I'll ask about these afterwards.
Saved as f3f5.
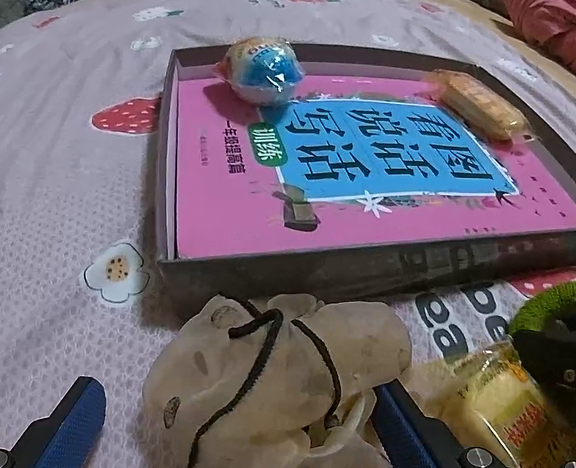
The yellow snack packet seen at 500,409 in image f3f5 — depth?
10.2 cm.
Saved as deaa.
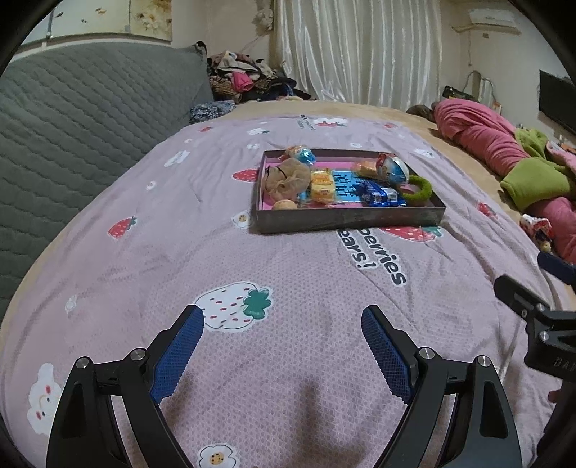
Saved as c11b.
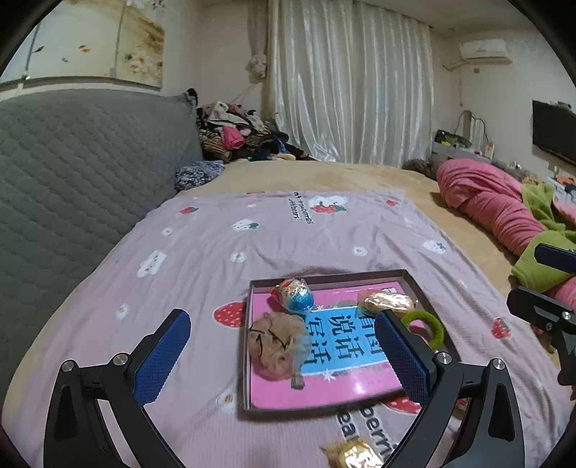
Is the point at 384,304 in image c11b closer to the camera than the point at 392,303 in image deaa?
No.
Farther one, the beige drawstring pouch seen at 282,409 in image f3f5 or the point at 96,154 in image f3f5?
The point at 96,154 in image f3f5.
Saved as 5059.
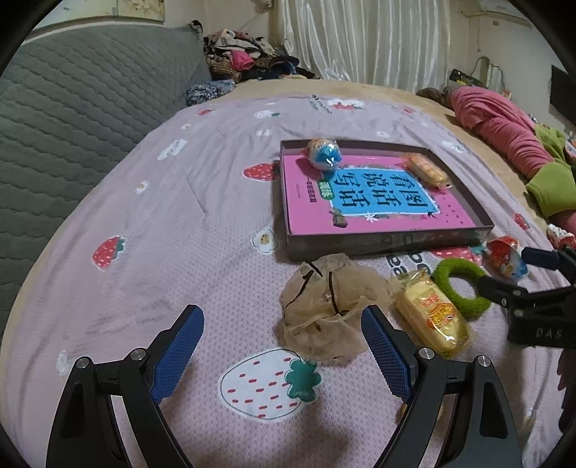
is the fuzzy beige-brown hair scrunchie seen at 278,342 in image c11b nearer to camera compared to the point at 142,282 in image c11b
Yes.
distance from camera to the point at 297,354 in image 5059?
16.1 cm.
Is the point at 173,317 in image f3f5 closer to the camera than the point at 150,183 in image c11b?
Yes.
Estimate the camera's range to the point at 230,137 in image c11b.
146.5 cm.
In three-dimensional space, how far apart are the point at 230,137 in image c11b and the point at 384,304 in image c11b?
155.5 cm.
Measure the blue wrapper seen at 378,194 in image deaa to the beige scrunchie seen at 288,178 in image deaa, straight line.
14.4 cm.
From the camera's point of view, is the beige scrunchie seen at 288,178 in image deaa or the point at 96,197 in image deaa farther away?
The point at 96,197 in image deaa.
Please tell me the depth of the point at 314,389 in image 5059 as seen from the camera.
14.0 cm.
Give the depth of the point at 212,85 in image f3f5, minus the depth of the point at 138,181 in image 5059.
-5.7 cm.
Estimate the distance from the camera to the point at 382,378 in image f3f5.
10.4 cm.
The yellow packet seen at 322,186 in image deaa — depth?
33.5 cm.
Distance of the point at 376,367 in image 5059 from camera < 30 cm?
Yes.
